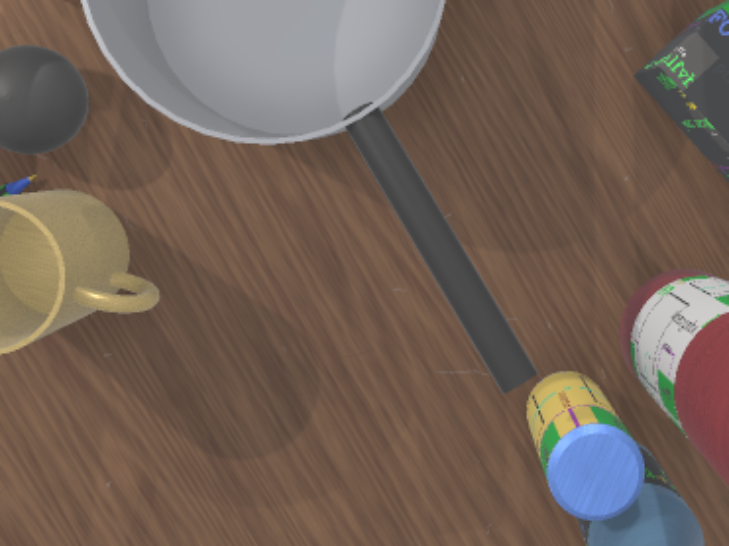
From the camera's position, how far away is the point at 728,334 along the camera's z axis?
0.470 metres

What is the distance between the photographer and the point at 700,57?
22.13 inches

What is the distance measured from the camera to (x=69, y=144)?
2.206ft

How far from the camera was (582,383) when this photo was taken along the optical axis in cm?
63.0

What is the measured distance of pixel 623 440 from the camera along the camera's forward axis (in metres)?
0.536

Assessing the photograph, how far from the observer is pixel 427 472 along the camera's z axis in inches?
26.92

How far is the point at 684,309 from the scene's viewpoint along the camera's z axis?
0.549 metres

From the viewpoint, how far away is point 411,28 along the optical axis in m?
0.643

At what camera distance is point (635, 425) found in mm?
670
